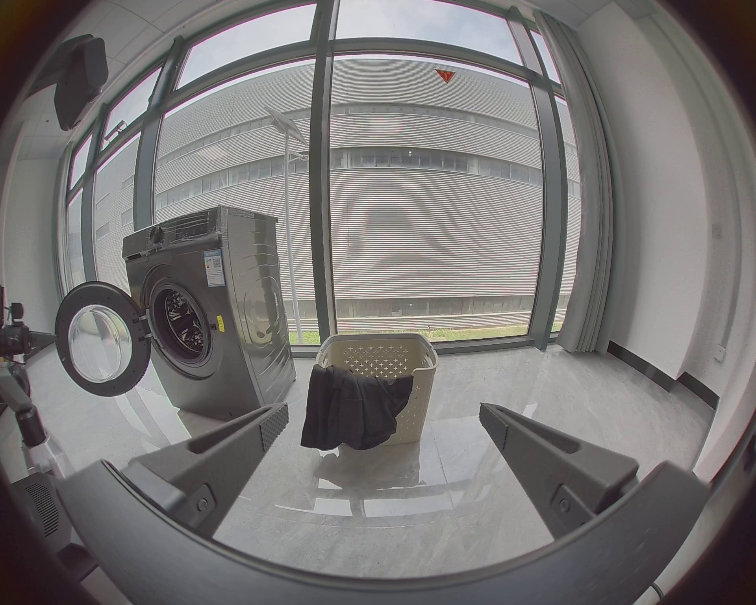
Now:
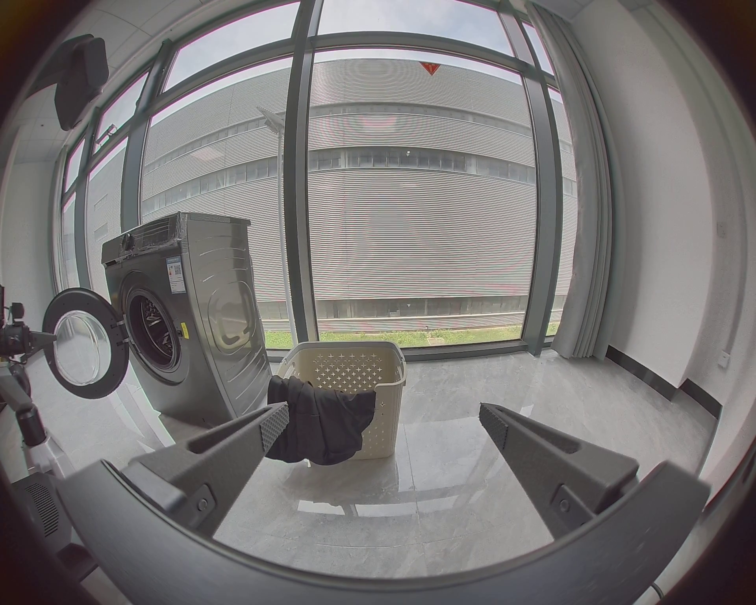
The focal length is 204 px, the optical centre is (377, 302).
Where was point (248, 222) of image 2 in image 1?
[275, 220]
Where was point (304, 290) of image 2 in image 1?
[327, 287]
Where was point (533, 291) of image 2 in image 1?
[539, 289]
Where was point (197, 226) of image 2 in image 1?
[234, 221]
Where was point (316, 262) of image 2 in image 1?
[337, 259]
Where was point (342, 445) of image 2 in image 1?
[380, 428]
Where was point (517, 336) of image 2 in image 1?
[524, 332]
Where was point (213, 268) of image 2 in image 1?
[248, 263]
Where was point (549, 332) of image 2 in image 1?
[554, 328]
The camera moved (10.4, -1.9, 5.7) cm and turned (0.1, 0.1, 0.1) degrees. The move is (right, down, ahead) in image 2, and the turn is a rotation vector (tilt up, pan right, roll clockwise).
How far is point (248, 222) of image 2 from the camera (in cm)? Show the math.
Match in image 1: (275, 220)
Lens distortion: too large to triangulate
Depth ≈ 77.6 cm
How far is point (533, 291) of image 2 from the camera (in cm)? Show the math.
Match in image 1: (539, 289)
Lens distortion: too large to triangulate
Depth ≈ 116.9 cm
